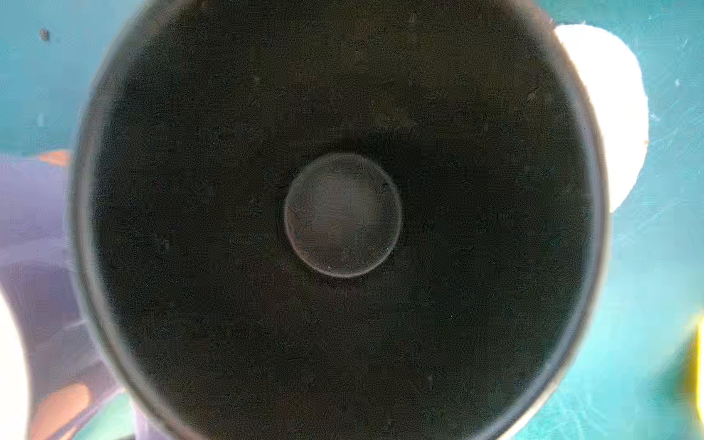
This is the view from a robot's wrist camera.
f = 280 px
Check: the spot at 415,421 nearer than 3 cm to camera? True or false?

false

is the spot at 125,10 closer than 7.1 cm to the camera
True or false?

false

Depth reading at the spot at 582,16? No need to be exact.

15 cm

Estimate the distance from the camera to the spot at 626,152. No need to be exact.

16 cm

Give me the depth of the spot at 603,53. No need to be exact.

15 cm

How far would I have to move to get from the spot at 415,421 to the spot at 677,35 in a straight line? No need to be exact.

25 cm

